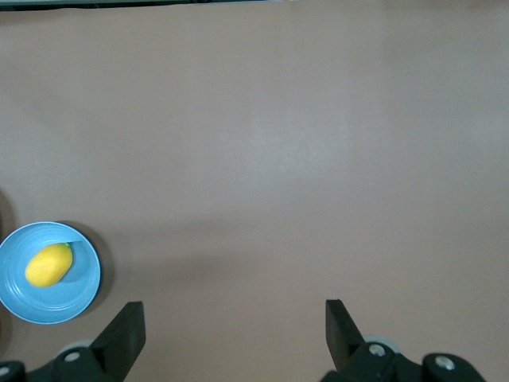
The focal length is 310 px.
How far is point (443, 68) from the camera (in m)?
0.629
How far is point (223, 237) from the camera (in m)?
0.624
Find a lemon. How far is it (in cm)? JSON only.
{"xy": [52, 262], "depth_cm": 55.6}
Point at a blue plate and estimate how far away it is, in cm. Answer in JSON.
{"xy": [56, 304], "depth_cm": 61.0}
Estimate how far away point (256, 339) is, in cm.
63.5
